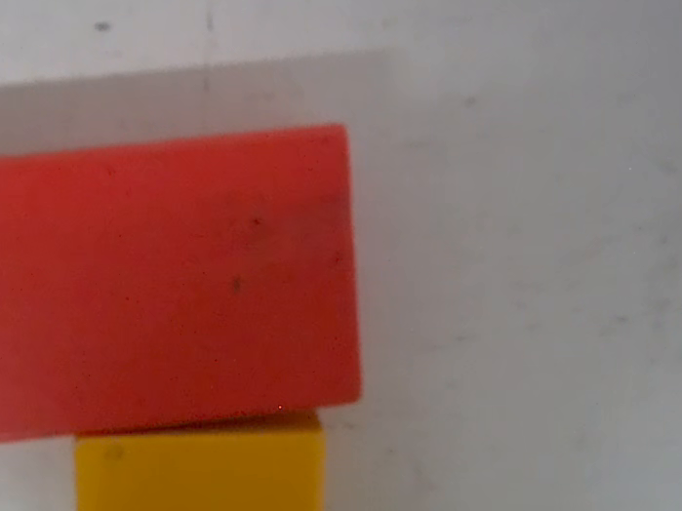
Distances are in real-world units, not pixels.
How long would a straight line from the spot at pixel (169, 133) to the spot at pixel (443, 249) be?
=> 3.8 centimetres.
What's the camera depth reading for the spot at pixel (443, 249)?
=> 9.0 centimetres.
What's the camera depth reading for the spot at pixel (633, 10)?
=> 9.3 centimetres.
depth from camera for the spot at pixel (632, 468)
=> 9.9 centimetres.
